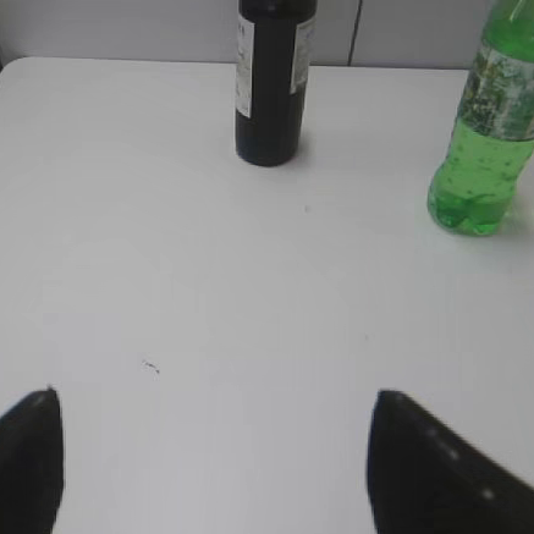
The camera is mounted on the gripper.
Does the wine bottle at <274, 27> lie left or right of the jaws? right
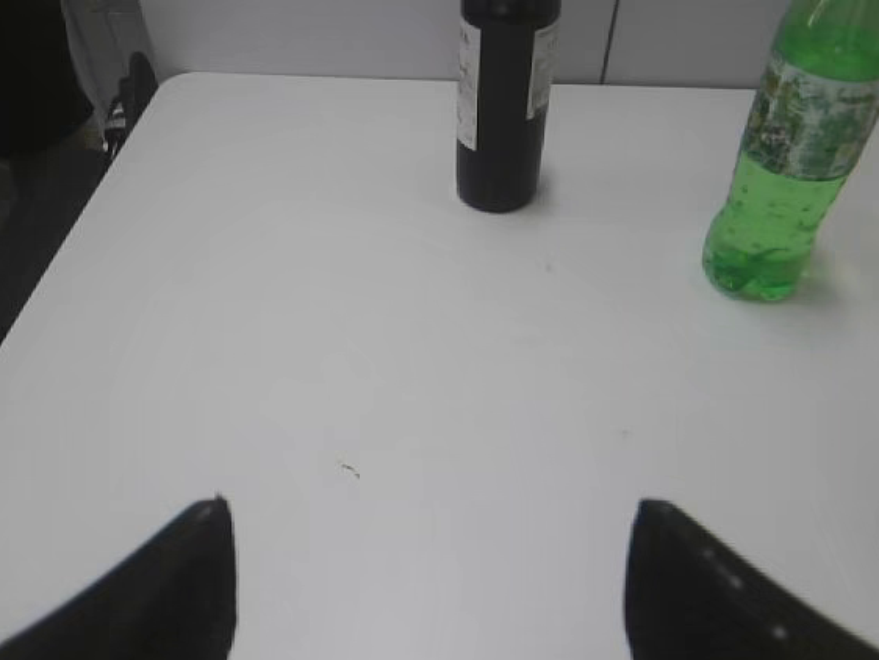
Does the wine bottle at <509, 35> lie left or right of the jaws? right
